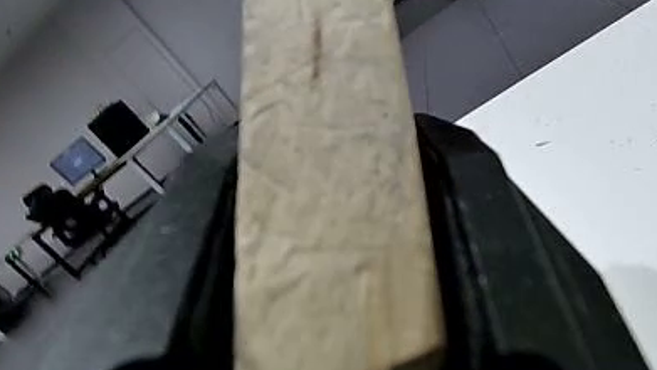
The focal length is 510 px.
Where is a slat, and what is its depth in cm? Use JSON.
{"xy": [338, 308], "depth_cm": 6.0}
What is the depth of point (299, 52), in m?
0.07
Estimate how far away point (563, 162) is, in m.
0.37
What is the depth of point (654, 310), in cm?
22.1
